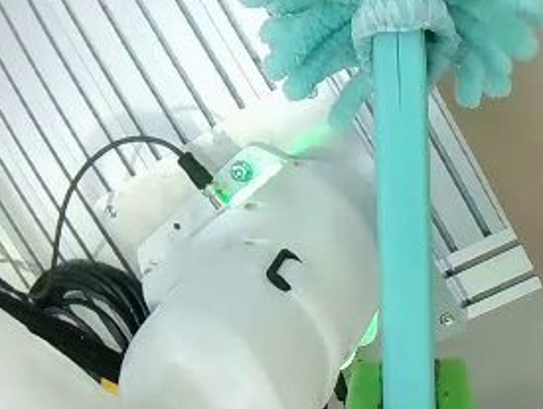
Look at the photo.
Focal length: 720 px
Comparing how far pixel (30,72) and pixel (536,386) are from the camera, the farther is pixel (536,386).
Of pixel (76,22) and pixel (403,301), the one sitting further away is pixel (76,22).
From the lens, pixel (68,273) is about 57.9 cm away.
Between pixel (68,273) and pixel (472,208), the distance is 32.5 cm.
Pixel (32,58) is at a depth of 58.5 cm.
